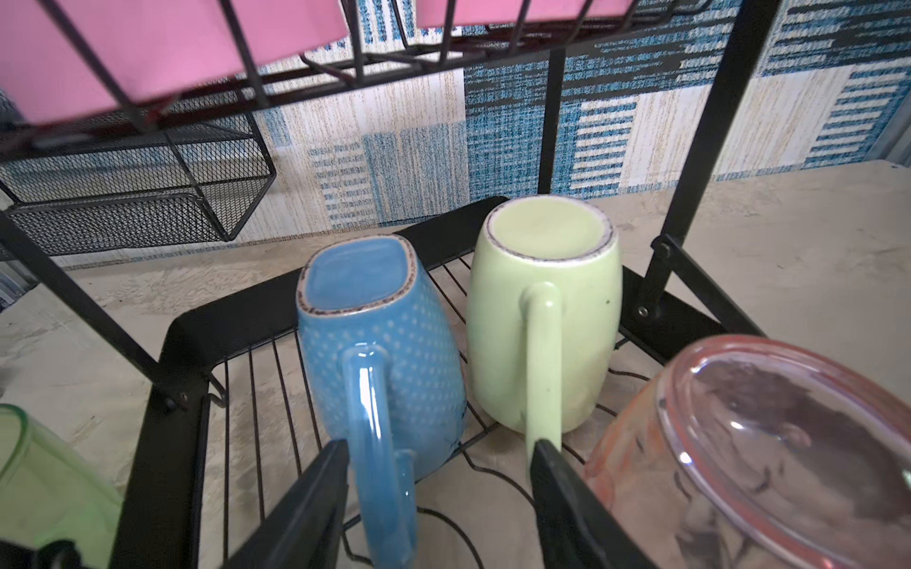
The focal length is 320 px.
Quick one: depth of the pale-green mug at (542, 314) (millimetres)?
Approx. 129 mm.

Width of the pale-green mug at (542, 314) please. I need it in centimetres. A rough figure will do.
Approx. 7 cm.

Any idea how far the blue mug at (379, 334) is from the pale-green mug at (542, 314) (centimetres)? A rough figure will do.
Approx. 6 cm.

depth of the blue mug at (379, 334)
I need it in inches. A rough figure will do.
Approx. 5 in.

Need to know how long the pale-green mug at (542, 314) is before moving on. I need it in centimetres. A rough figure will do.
Approx. 11 cm.

